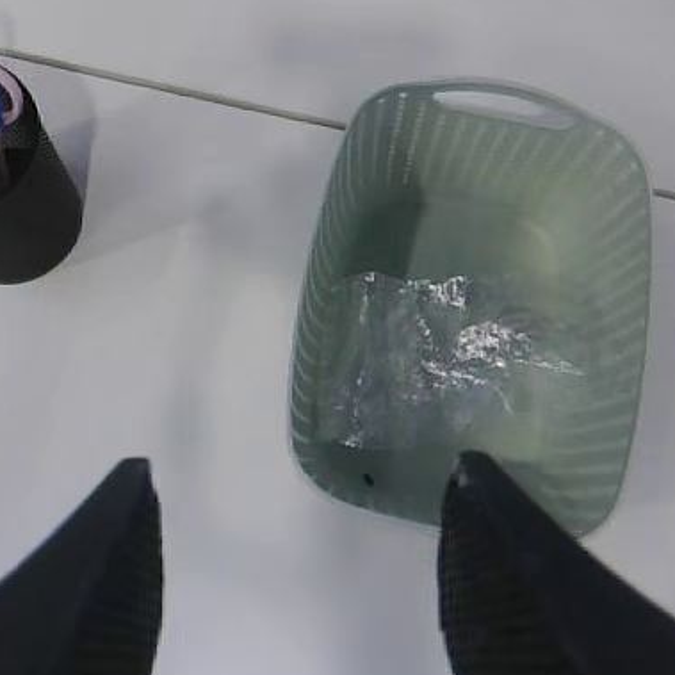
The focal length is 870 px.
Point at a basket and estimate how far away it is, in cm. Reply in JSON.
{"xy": [471, 305], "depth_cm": 44.4}
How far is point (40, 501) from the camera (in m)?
0.45
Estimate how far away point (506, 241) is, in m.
0.50
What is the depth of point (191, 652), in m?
0.43
